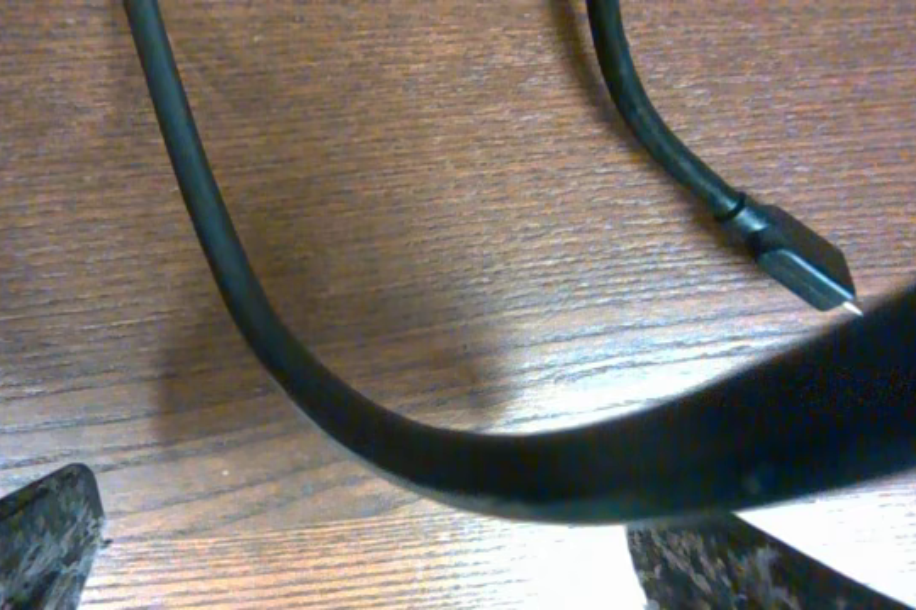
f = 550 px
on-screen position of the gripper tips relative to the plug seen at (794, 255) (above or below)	below
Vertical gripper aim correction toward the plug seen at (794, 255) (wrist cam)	up
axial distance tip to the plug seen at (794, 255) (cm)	3.7
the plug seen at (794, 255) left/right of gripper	right
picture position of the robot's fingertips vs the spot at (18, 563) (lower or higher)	higher
